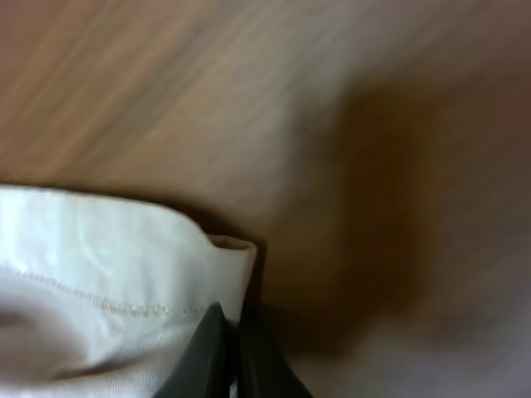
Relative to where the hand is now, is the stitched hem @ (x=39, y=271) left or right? left
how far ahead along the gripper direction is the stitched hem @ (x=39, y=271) 1 in
